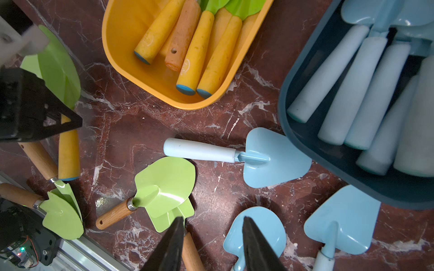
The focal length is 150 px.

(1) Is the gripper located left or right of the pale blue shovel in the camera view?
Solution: Left.
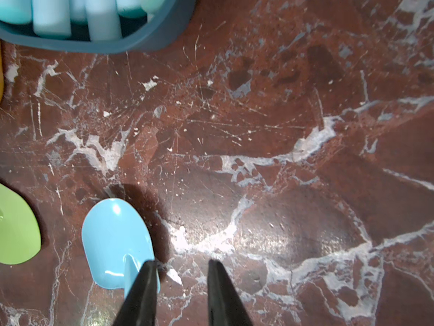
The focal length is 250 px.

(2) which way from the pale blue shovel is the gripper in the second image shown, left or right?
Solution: Right.
